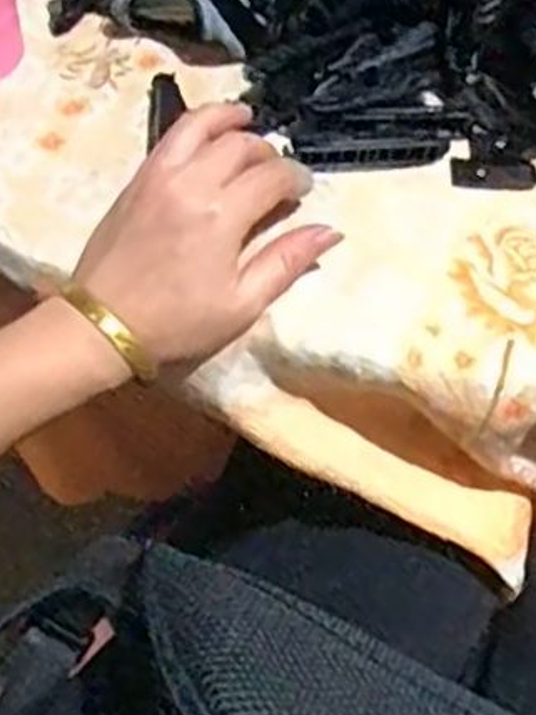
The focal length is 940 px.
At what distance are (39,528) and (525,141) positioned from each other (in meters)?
0.77

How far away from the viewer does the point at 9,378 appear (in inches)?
14.68

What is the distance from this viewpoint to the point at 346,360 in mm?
414

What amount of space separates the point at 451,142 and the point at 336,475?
0.587 feet

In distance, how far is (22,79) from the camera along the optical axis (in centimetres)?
49.1

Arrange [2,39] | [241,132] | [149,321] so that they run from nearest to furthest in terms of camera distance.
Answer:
[149,321], [241,132], [2,39]

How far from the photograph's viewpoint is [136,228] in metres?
0.39

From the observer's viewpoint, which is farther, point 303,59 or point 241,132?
point 303,59

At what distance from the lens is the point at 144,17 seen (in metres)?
0.50

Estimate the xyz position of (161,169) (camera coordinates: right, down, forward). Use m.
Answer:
(-0.045, -0.080, 0.391)

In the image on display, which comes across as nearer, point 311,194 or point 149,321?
point 149,321

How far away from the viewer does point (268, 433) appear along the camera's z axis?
17.13 inches

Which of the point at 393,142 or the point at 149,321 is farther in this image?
the point at 393,142

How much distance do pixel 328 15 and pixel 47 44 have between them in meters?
0.16

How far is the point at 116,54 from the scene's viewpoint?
506 millimetres

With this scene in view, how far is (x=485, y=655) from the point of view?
0.50m

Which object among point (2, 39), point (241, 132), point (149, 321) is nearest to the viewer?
point (149, 321)

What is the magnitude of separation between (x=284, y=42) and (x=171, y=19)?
0.07m

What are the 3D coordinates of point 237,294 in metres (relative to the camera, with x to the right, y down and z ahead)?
(-0.013, -0.026, 0.392)

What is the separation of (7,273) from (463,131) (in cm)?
24.3

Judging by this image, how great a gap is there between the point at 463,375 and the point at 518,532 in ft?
0.40

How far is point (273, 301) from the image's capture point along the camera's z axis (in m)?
0.41

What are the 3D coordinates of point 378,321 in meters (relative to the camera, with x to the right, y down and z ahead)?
(0.049, -0.017, 0.425)
